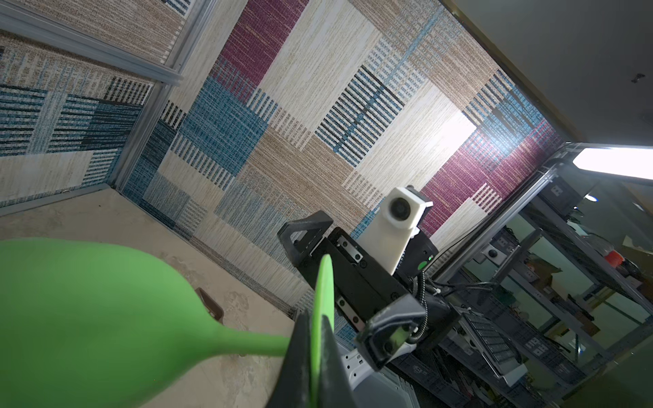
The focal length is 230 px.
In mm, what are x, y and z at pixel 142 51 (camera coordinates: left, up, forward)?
(414, 331, 554)

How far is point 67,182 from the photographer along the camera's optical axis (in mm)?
596

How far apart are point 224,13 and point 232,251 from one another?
66.9cm

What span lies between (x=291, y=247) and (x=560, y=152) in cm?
85.9

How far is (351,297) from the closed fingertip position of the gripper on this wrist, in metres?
0.162

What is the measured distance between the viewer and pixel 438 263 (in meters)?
0.764

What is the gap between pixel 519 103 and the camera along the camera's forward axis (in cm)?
63.5

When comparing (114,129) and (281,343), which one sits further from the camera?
(114,129)

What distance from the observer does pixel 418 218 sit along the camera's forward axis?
227 millimetres

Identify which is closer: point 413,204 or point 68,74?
point 413,204

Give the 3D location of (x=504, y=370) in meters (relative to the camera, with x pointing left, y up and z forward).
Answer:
(-0.507, -0.428, 0.605)

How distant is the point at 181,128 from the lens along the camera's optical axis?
2.309 ft

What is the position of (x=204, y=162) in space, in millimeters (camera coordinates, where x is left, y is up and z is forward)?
(347, 103, 727)

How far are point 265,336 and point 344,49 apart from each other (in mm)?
681

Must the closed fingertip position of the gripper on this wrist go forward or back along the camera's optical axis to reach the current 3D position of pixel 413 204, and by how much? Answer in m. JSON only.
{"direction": "forward", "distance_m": 0.122}

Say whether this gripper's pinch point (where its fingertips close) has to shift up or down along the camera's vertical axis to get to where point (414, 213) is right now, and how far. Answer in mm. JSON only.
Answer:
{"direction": "up", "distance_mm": 37}

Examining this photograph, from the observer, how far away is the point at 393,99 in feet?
2.105

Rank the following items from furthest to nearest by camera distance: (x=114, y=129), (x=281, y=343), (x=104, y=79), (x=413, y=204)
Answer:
(x=114, y=129), (x=104, y=79), (x=413, y=204), (x=281, y=343)

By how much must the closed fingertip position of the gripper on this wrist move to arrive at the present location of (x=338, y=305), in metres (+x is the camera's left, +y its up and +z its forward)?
(-0.028, -0.060, 0.156)

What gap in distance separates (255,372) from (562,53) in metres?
2.688

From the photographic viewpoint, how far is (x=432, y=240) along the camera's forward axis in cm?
75.2

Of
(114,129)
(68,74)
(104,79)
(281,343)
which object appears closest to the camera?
(281,343)

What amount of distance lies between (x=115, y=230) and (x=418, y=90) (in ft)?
2.905

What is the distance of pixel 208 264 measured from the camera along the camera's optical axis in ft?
2.364

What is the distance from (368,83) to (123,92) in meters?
0.641

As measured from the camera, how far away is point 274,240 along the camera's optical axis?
2.562 ft

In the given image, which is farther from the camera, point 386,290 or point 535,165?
point 535,165
